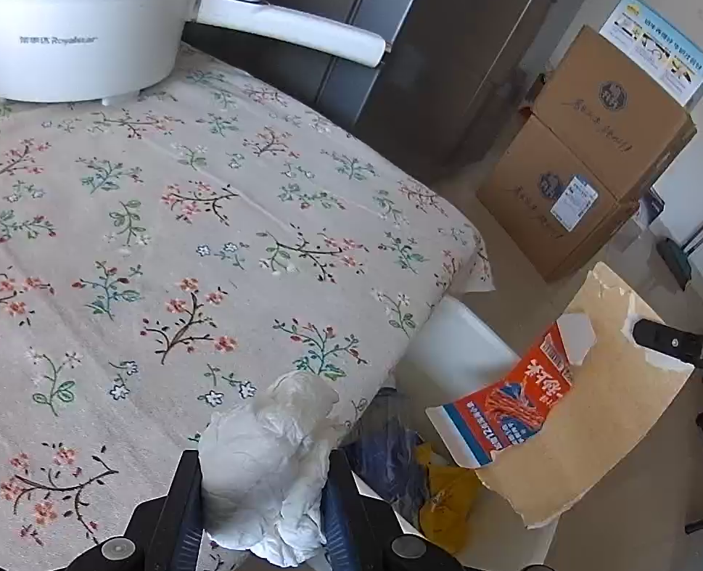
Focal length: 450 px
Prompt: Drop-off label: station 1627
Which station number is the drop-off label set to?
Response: The drop-off label is set to station 1627.

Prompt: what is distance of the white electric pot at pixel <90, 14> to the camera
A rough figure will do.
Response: 26 cm

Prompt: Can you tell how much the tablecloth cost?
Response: No, I can't tell its price.

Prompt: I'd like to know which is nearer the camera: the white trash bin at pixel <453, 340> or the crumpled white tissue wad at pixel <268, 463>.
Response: the crumpled white tissue wad

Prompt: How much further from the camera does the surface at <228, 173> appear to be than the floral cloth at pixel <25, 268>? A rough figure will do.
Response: 13 cm

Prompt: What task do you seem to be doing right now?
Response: Clearing rubbish off a table.

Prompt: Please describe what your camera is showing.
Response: A gripper holds a crumpled white wad over a table with a flowery cover and a white pot on it, while a white bin, a torn piece of cardboard with a red packet, and stacked brown boxes are off to the right.

